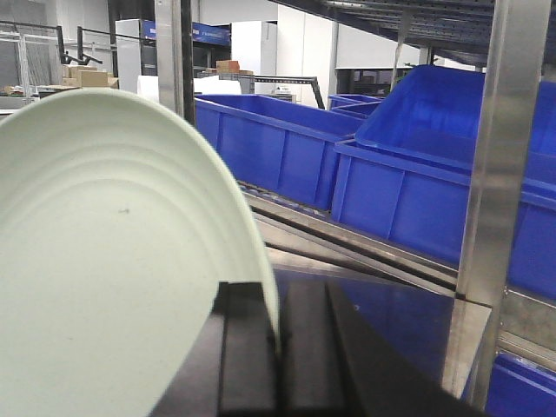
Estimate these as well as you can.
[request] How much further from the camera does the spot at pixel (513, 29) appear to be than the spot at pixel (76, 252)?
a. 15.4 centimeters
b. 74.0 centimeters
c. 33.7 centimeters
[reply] c.
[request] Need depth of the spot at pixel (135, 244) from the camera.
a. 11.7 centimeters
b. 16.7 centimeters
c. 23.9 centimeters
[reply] b.
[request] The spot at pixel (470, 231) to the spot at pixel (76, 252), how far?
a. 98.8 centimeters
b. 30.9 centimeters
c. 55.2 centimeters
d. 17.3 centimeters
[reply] c.
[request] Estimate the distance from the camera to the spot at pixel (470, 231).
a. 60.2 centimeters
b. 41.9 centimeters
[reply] a.
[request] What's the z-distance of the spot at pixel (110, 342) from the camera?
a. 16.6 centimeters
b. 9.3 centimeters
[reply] a.
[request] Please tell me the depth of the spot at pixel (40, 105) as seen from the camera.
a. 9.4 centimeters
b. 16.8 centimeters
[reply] b.
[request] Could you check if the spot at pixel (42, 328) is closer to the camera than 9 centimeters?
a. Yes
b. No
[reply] b.
